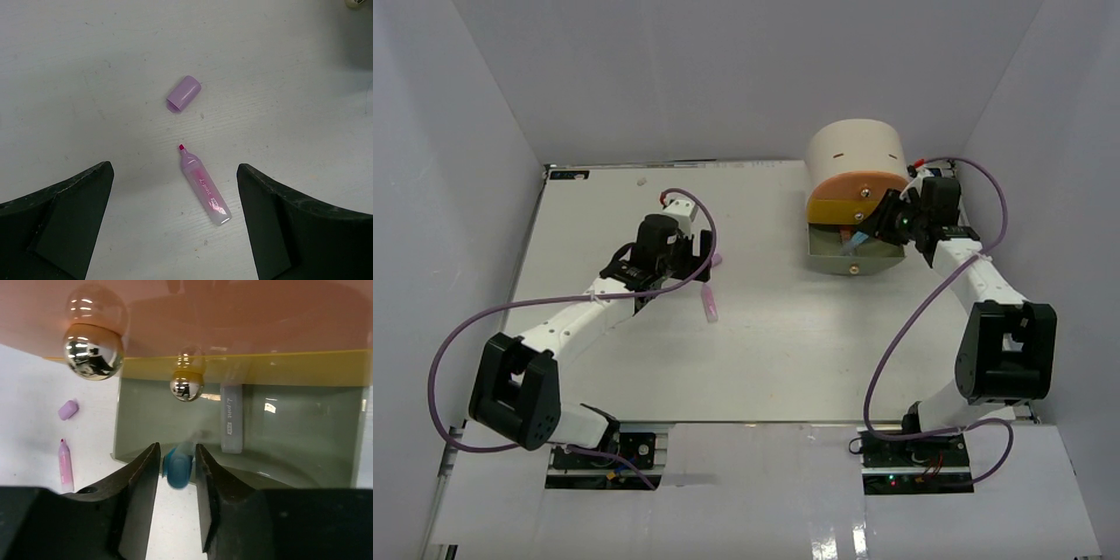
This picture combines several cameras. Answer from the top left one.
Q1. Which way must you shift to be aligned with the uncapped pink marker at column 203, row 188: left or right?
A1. right

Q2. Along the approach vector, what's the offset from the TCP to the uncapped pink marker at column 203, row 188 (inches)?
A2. 1.7

